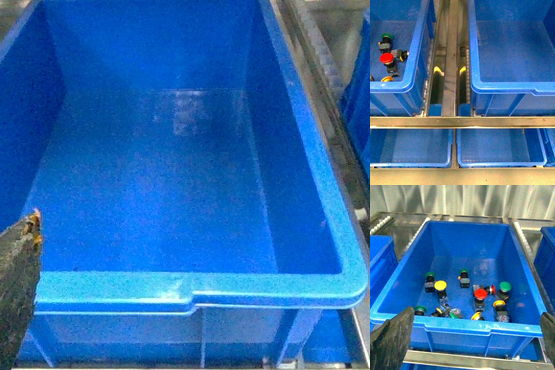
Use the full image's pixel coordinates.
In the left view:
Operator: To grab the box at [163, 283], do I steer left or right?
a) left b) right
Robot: a
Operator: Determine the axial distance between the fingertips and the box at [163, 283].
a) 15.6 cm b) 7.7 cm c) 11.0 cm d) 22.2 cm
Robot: c
